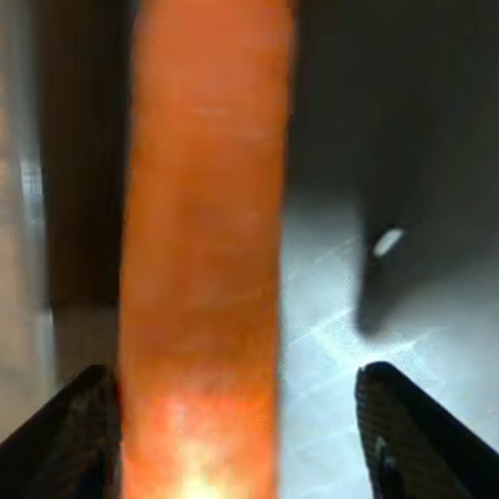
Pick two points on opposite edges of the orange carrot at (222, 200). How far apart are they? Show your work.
True size ~ 2.2 cm
Edge pixels: (126, 197), (280, 203)
Apparent size = sqrt((280 - 126)**2 + (203 - 197)**2) = 154 px
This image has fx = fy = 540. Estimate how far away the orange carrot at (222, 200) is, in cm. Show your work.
Depth = focal length * true size / apparent size = 540 * 2.2 / 154 = 7.7 cm
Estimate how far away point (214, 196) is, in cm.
7.2
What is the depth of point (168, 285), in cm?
7.5
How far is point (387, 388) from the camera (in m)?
0.080
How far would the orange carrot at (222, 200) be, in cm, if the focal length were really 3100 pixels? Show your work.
Depth = focal length * true size / apparent size = 3100 * 2.2 / 154 = 44.3 cm
